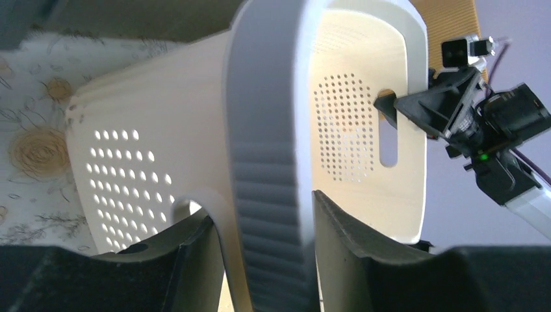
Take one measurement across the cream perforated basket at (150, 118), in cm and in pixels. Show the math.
Real span ≈ 39.3 cm
Edge pixels: (89, 223), (426, 81)
Span in pixels = √((426 - 89)² + (223 - 81)²) = 366 px
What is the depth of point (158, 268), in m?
0.055
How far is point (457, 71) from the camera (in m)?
0.382
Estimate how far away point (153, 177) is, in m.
0.159
